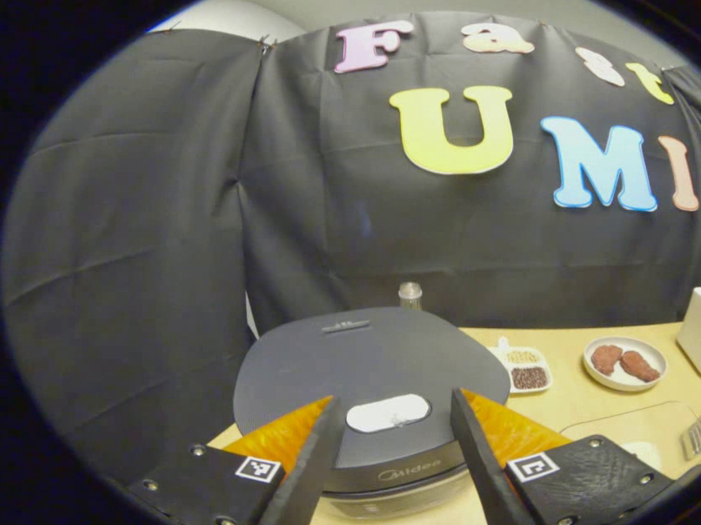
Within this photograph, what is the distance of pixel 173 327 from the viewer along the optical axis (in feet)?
2.030

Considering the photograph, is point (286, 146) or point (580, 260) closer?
point (580, 260)

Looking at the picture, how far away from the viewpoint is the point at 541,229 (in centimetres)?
52.7

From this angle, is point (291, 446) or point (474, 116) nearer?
point (291, 446)

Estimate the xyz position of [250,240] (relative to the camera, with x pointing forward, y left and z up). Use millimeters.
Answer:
(861, 342, 85)

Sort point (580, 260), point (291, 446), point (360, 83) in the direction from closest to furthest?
1. point (291, 446)
2. point (580, 260)
3. point (360, 83)

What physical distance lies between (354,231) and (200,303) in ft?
1.704

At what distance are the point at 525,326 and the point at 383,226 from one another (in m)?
0.500

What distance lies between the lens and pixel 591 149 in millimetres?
419

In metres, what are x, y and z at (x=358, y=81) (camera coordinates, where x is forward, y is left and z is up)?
(0.679, 0.007, 0.667)

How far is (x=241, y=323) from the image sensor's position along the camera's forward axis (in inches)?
32.15

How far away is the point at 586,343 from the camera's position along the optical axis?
1.369 ft

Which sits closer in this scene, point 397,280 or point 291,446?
point 291,446

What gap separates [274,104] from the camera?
0.793 metres

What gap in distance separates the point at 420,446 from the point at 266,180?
2.883 ft

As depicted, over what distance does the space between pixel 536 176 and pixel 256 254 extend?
0.873 m

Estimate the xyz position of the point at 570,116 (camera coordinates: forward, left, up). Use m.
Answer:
(0.428, -0.559, 0.472)

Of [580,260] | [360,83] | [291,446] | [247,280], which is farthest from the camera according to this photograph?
[247,280]

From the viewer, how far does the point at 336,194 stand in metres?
0.737

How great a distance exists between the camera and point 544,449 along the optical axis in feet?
0.197

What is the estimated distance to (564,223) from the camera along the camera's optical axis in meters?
0.497

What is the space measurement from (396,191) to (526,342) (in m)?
0.543

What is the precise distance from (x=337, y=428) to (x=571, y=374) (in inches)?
19.61
